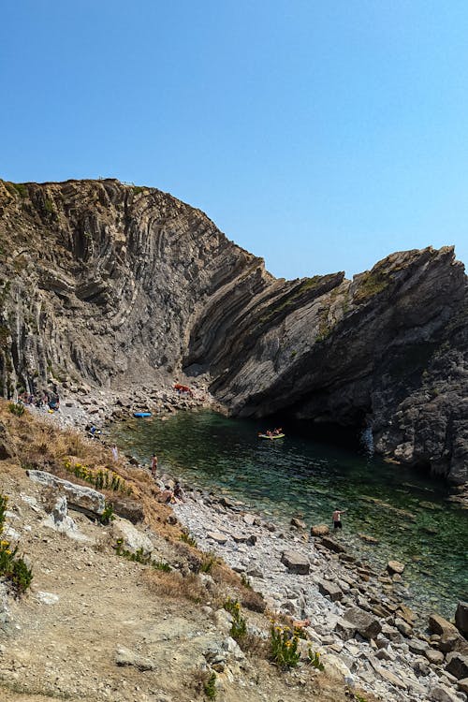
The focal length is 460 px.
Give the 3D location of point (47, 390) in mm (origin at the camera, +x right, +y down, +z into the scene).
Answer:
(-20236, 4311, 49969)

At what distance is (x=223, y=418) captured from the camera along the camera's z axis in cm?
6119

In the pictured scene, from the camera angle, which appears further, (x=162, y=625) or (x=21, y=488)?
(x=21, y=488)

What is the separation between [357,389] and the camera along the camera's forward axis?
6250 centimetres

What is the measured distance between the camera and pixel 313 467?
42.9 meters

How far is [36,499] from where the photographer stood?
44.6 feet

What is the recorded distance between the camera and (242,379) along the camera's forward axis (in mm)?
66812

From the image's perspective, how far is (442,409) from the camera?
1913 inches

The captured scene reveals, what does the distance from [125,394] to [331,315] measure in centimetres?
2936

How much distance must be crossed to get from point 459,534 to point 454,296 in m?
37.1

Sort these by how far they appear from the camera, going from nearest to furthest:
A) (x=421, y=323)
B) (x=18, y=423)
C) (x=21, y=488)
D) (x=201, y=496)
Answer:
(x=21, y=488) → (x=18, y=423) → (x=201, y=496) → (x=421, y=323)

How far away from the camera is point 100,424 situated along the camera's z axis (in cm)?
4741

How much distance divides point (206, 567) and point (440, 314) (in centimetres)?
5324

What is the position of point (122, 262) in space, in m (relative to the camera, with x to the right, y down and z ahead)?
(-17.01, -13.45, 70.12)

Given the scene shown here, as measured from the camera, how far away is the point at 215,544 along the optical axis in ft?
77.3

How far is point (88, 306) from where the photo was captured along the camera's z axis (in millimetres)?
64188

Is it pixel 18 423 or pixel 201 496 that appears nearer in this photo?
pixel 18 423

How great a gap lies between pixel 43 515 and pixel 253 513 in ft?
63.9

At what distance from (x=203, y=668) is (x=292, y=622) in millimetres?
6915

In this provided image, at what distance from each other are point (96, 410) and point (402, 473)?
106 feet

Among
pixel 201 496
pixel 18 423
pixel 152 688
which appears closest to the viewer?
pixel 152 688

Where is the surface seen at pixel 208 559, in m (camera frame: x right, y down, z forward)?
(-0.98, 7.89, 17.47)

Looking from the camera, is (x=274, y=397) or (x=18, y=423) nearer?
(x=18, y=423)
